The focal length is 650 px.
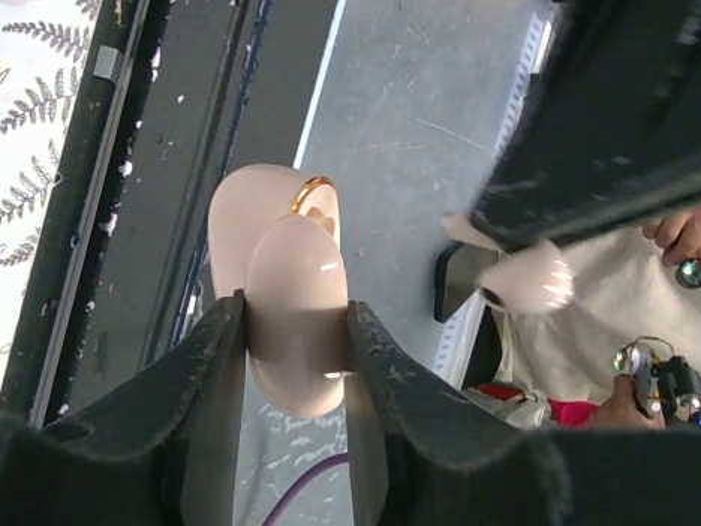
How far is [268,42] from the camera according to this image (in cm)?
33.6

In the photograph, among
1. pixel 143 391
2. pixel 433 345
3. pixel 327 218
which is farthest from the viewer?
pixel 433 345

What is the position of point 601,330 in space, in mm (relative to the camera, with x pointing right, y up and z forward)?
(386, -103, 1033)

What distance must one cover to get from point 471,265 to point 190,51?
0.441 m

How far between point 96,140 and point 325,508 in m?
0.405

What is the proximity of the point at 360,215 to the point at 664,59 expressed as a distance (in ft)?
1.165

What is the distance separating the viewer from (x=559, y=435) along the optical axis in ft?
0.117

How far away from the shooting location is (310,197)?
148 mm

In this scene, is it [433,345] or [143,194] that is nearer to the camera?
[143,194]

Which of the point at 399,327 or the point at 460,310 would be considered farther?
the point at 460,310

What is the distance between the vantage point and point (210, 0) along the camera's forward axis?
11.60 inches

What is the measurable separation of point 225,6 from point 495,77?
1.255 feet

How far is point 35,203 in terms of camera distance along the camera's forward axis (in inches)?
9.77

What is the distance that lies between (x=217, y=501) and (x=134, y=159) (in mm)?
218

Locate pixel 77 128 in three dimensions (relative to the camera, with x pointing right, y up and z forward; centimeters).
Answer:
(-11.3, 5.6, 25.6)

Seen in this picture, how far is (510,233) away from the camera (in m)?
0.134

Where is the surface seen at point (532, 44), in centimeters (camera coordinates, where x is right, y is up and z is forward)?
(19.4, 23.4, 69.3)

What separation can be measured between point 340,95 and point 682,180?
311 millimetres

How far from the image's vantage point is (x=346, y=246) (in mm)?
468

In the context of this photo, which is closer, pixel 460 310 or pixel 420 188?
pixel 420 188

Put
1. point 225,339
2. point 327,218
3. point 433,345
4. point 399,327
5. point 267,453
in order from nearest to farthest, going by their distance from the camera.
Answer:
point 225,339 < point 327,218 < point 267,453 < point 399,327 < point 433,345

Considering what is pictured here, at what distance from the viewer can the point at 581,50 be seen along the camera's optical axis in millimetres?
129

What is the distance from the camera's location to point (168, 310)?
1.079 feet
